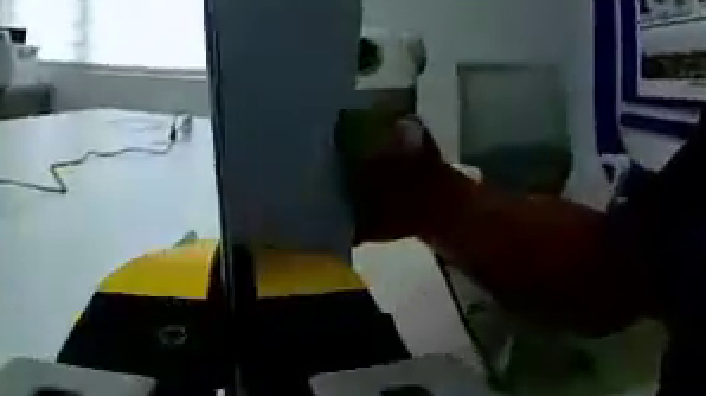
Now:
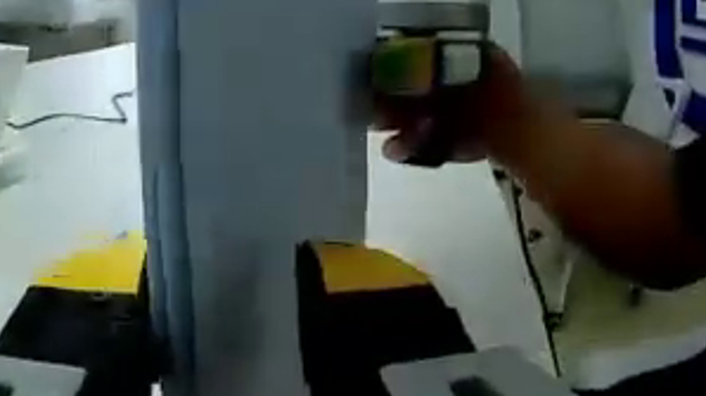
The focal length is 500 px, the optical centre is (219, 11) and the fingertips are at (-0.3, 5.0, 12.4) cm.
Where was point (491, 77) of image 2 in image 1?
[428, 152]
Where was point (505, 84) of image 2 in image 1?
[436, 163]
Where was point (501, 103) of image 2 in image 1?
[433, 183]
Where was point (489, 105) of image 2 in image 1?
[432, 191]
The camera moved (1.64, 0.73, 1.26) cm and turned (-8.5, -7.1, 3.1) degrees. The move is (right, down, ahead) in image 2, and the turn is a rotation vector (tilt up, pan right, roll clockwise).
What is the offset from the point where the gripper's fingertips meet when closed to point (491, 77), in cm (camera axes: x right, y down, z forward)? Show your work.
Same point in image 1: (428, 152)
Lens distortion: too large to triangulate
Estimated depth: about 30.3 cm
Right of the camera: about 18.5 cm
Down from the camera: about 4.5 cm
From the fingertips = (right, down, depth) - fingertips = (18.5, 4.5, 30.3) - (-0.3, 5.0, 12.4) = (18.8, -0.5, 17.9) cm
If I closed now, would that point be between the fingertips? no
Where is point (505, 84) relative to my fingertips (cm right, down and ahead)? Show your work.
Same point in image 1: (436, 163)
Lens distortion: too large to triangulate
Estimated depth: about 30.2 cm
Right of the camera: about 19.7 cm
Down from the camera: about 5.0 cm
From the fingertips = (right, down, depth) - fingertips = (19.7, 5.0, 30.2) - (-0.3, 5.0, 12.4) = (20.0, 0.0, 17.8) cm
If I closed now, would that point be between the fingertips? no
